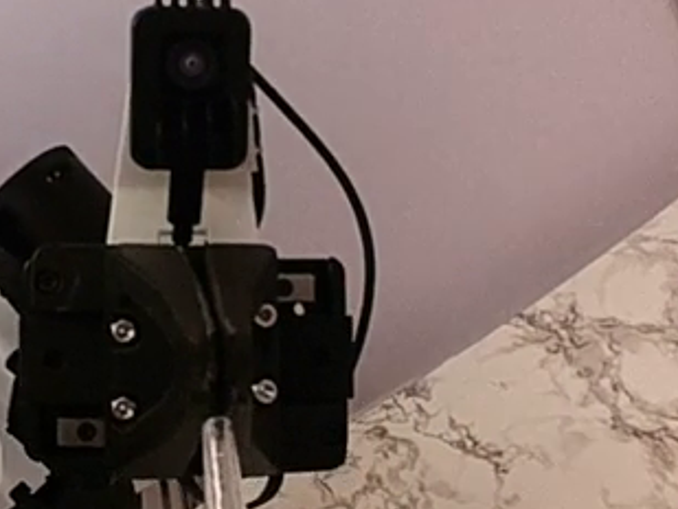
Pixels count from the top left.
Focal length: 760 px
the spot at (233, 23) or the spot at (635, 363) farther away	the spot at (635, 363)
depth reading for the spot at (202, 292)	18.0 cm
the spot at (560, 235) z distance from camera	78.5 cm
farther item, the spot at (650, 400) vs the spot at (466, 183)	the spot at (466, 183)
depth of the spot at (472, 459)	52.3 cm
Euclidean the spot at (560, 235)–the spot at (202, 292)	66.3 cm
the spot at (650, 400) to the spot at (472, 459) straight line	13.1 cm
